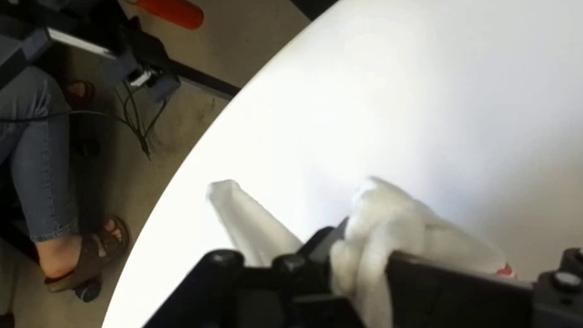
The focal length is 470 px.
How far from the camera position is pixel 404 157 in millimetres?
280

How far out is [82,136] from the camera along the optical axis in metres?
1.443

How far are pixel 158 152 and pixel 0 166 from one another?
1.345 ft

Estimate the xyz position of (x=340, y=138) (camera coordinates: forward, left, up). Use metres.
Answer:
(0.295, -0.030, 0.015)

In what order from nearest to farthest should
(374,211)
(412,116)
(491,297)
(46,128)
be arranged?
1. (491,297)
2. (374,211)
3. (412,116)
4. (46,128)

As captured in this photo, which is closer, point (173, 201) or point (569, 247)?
point (569, 247)

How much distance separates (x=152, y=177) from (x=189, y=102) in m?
0.247

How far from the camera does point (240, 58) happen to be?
1.253 metres

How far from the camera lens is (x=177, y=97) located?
132.1 cm

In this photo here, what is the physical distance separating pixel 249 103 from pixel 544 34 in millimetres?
174

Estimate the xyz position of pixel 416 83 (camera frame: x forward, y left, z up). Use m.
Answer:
(0.280, -0.072, 0.046)

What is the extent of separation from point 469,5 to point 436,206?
0.113 m

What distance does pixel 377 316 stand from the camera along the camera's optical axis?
9.8 centimetres

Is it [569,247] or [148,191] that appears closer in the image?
[569,247]

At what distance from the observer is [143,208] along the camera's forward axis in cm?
135.4

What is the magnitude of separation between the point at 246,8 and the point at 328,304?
4.047ft

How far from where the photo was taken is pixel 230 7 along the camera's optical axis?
1.268 meters

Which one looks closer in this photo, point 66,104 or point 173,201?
point 173,201

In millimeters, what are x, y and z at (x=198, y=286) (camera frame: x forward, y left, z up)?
(113, 23, -30)

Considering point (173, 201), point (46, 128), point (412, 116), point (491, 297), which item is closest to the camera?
point (491, 297)

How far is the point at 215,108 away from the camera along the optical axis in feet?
4.175

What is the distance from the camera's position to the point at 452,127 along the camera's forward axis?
270mm

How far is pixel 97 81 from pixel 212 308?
1476 millimetres
